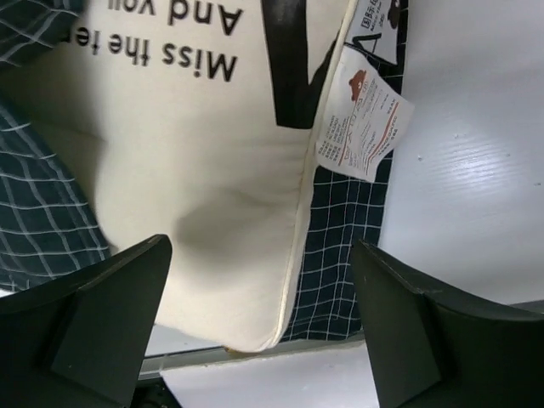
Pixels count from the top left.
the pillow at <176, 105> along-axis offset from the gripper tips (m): 0.042
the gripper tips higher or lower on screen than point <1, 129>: lower
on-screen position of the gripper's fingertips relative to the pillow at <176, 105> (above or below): below
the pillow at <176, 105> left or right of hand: left
